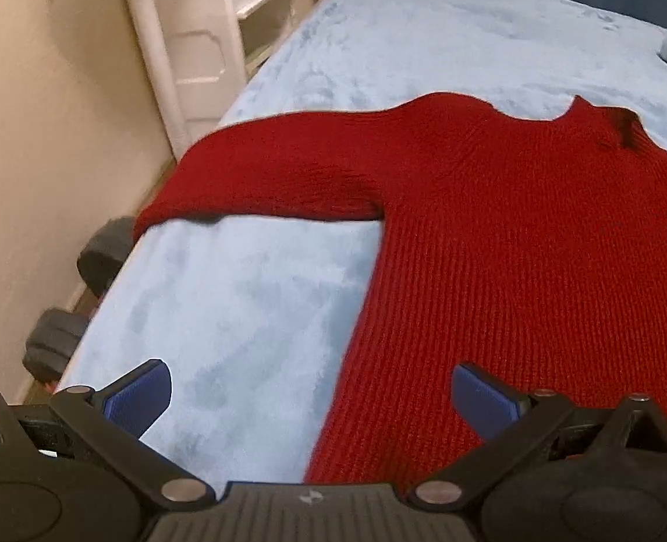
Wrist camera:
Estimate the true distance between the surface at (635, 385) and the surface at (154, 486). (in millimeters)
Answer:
289
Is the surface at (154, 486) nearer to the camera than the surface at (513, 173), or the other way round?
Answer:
surface at (154, 486)
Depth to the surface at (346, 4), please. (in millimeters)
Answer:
846
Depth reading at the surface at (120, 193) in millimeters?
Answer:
937
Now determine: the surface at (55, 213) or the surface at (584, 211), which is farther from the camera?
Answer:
surface at (55, 213)
